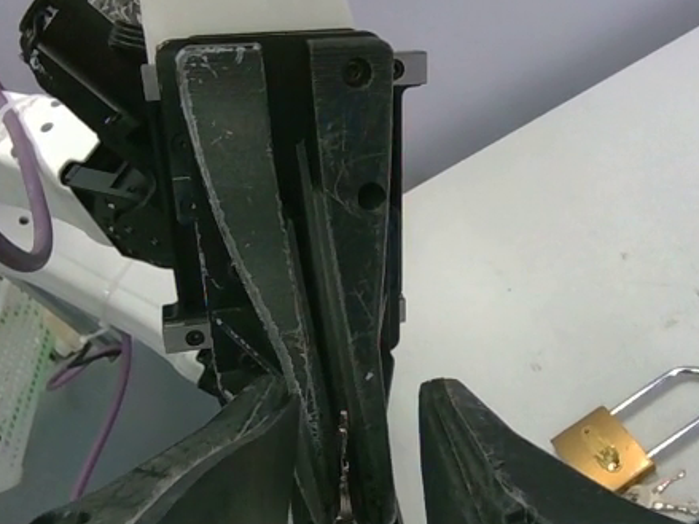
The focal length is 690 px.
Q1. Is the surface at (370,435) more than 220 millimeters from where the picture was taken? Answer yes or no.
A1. no

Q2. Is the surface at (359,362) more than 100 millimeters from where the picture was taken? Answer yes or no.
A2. yes

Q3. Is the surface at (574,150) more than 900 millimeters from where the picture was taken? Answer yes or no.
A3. no

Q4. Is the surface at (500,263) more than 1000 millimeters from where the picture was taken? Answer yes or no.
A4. no

